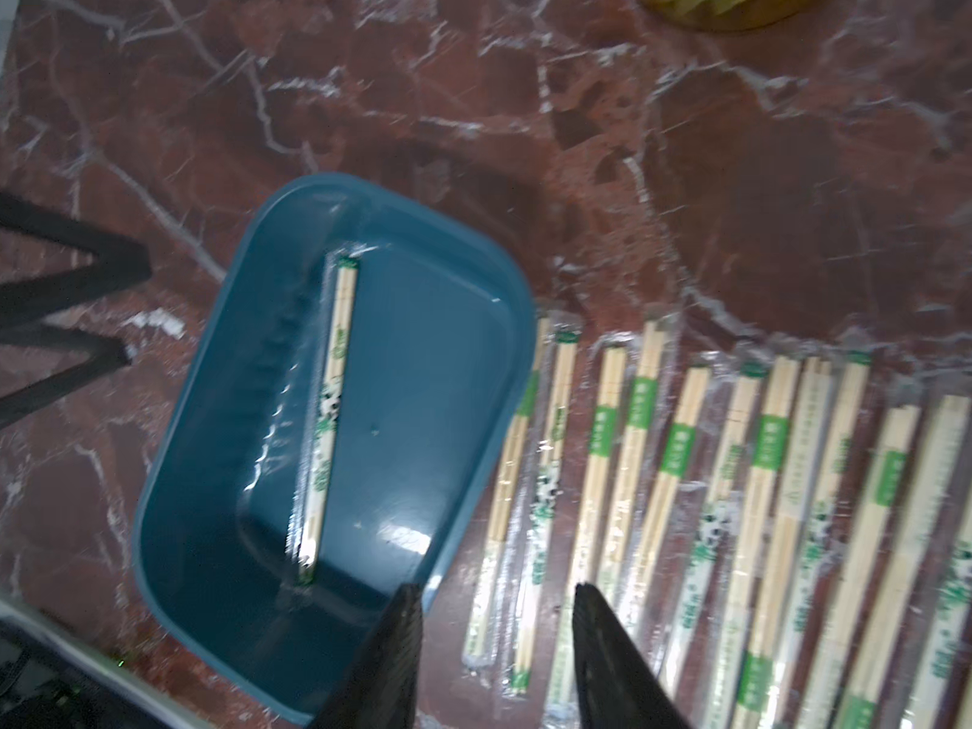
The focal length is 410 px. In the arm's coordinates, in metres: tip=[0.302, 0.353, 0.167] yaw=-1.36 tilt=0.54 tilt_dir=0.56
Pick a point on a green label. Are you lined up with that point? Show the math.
Green label: at (772, 429)
Spot straight below the gripper: (546, 468)
Offset right in the image ≈ 0.121 m
Offset up in the image ≈ 0.026 m
Image right, in the arm's axes = (cos(yaw), sin(yaw)) = (cos(-1.36), sin(-1.36)) = (0.209, -0.978)
Image up, in the arm's axes = (-sin(yaw), cos(yaw)) = (0.978, 0.209)
Move = offset right × image right + offset up × image up = 0.121 × (0.209, -0.978) + 0.026 × (0.978, 0.209) = (0.051, -0.113) m
Target = tip + move = (0.302, 0.353) + (0.051, -0.113) = (0.353, 0.240) m
Distance to move = √(0.051² + (-0.113)²) = 0.124 m
Lined up (within 0.02 m)? 0.124 ≥ 0.02, so no
